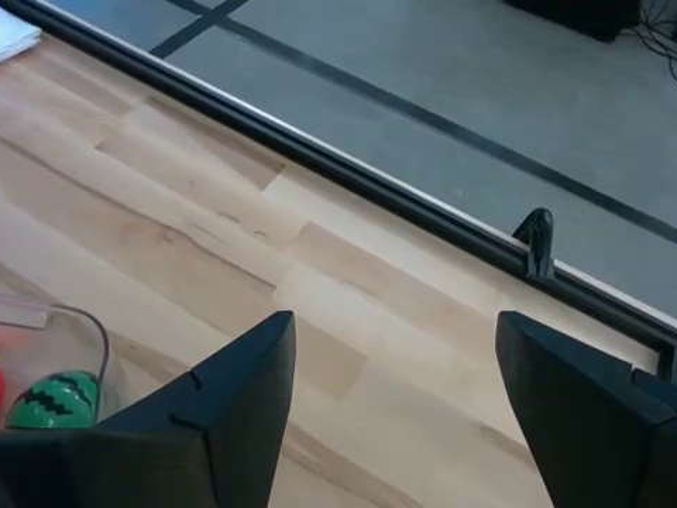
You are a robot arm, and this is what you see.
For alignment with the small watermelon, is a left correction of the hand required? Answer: Yes.
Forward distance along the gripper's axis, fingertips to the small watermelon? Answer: 0.121 m.
